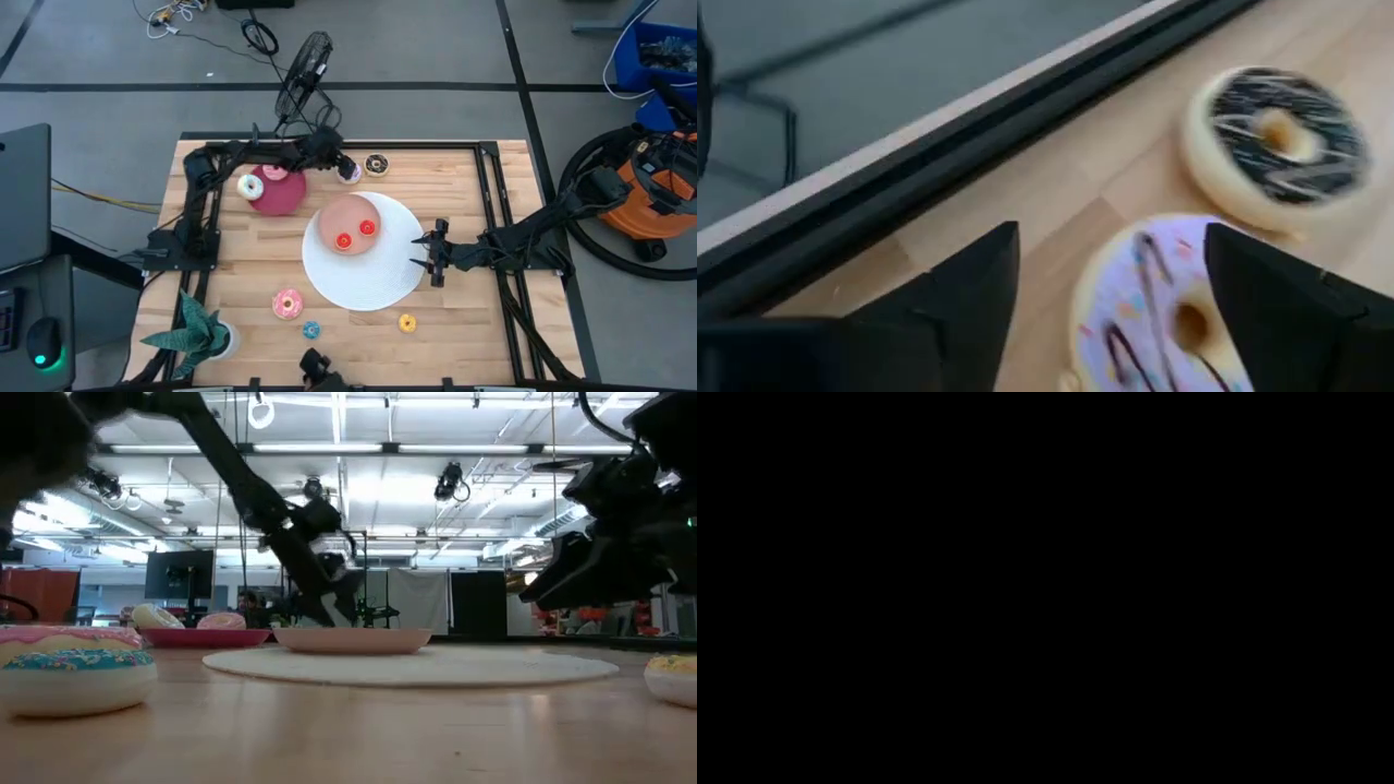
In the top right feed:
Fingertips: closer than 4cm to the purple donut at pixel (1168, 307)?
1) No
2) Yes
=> 2) Yes
